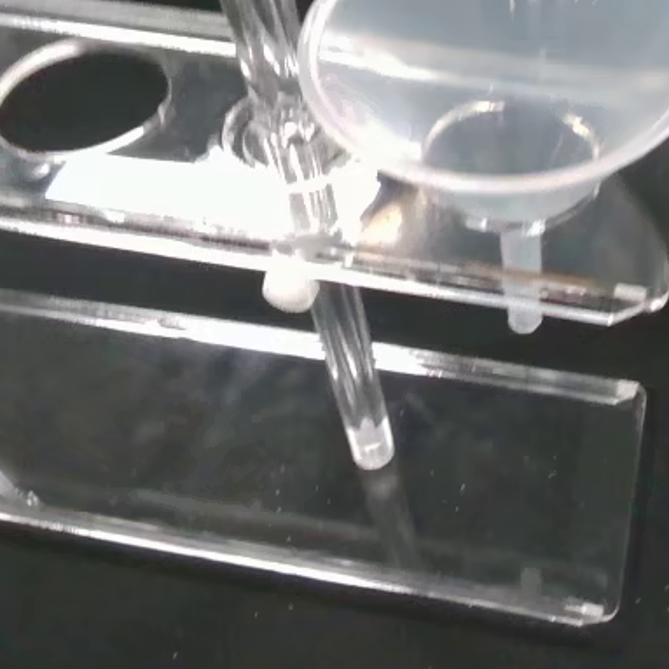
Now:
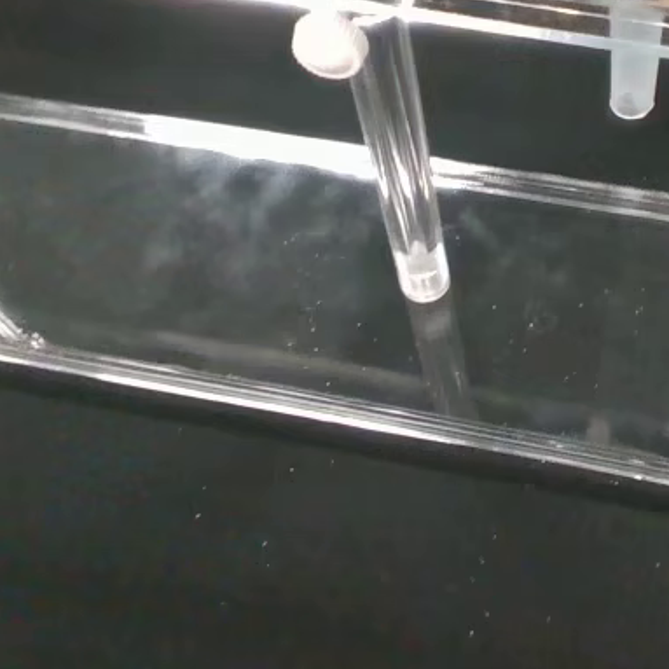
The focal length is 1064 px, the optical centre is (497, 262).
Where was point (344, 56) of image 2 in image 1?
[301, 297]
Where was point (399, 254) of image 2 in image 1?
[350, 429]
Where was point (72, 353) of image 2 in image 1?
[65, 512]
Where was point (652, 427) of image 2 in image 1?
[562, 574]
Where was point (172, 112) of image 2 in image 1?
[161, 306]
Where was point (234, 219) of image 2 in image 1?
[212, 398]
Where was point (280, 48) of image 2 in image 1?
hidden
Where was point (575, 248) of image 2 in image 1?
[500, 419]
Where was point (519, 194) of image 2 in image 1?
[454, 376]
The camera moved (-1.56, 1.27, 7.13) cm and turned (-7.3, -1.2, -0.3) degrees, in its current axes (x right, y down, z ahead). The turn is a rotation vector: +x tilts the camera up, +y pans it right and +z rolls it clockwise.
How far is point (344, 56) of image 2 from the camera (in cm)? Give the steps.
Same point in image 1: (301, 297)
Lens distortion: small
Corrected for the turn = (301, 297) rotated by (7.3, 1.2, 0.3) degrees = (323, 160)
Disparity in y = 160 - 56 = 104 px
Pixels from centre = 160 - 262 = -102 px
Depth = (focal length * move down - pixels from centre * move ahead) / disparity = (1064 * 1.27 - (-102) * 7.13) / 104 = (1351.28 - (-727.26)) / 104 = 2078.54 / 104 = 20.0 cm
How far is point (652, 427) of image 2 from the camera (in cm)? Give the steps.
Same point in image 1: (562, 574)
Lens distortion: small
Corrected for the turn = (562, 574) rotated by (7.3, 1.2, 0.3) degrees = (581, 432)
Disparity in x = 581 - 652 = -71 px
Pixels from centre = 581 - 497 = 84 px
Depth = (focal length * move right - pixels from centre * move ahead) / disparity = (1064 * (-1.56) - 84 * 7.13) / (-71) = (-1659.84 - 598.92) / (-71) = -2258.76 / (-71) = 31.8 cm
